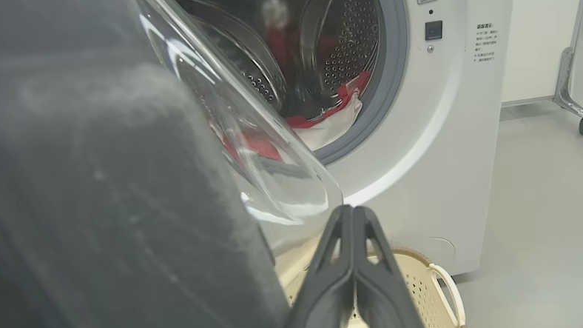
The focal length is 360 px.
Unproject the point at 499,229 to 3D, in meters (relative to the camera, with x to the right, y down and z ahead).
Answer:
(0.486, 0.154, 0.782)

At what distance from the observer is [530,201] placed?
856 millimetres

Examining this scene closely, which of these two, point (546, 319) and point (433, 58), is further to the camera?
point (546, 319)

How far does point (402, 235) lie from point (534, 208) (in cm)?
52.0

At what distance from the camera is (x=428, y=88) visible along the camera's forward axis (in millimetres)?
444

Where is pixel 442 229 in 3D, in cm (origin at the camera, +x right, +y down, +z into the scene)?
(24.1, 10.4, 54.8)

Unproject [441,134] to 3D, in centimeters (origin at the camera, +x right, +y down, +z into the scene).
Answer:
(20.2, -4.1, 46.8)

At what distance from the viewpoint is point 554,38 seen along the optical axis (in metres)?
0.951

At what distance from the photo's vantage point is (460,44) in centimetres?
40.8

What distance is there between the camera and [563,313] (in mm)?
582

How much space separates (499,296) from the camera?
631 millimetres

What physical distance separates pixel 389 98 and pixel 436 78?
6.3 centimetres

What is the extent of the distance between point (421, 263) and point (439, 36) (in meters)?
0.308

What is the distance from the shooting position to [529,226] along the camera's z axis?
2.561 feet

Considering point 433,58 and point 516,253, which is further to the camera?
point 516,253

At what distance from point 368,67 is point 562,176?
2.734 feet

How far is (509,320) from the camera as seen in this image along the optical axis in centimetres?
58.6

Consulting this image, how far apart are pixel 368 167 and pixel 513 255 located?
18.17 inches

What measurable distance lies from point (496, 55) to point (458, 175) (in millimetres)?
173

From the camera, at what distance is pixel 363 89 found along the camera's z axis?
48.7cm
